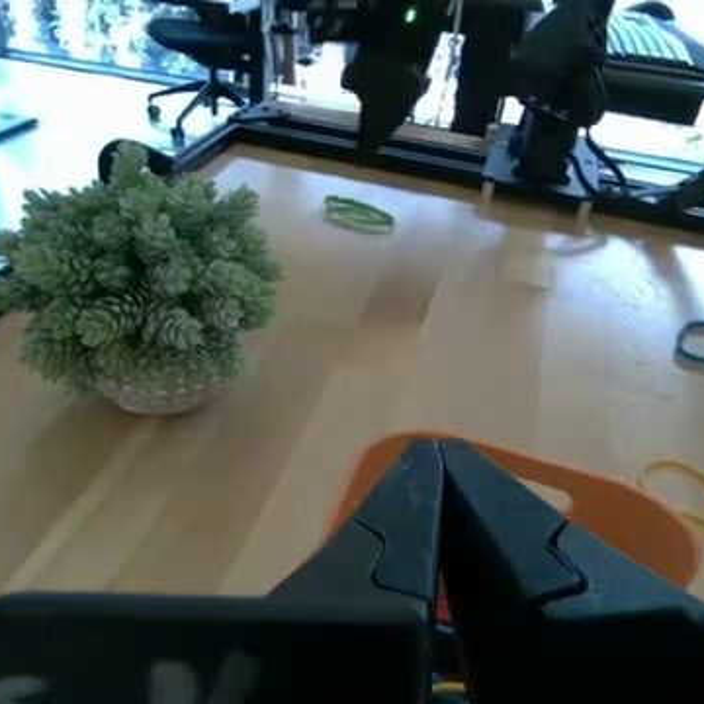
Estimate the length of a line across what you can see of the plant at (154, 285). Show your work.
Real size ≈ 13.3 cm
Edge pixels: (8, 231), (258, 325)
Size in the image = √((258 - 8)² + (325 - 231)²) = 267 px
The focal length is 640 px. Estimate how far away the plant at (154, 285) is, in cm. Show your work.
Distance from the camera = focal length · real size / size in the image = 640 · 13.3 / 267 = 31.9 cm
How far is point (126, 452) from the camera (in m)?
0.363
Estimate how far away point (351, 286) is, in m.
0.529
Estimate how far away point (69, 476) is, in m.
0.347
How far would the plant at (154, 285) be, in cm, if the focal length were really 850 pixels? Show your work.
Distance from the camera = focal length · real size / size in the image = 850 · 13.3 / 267 = 42.3 cm
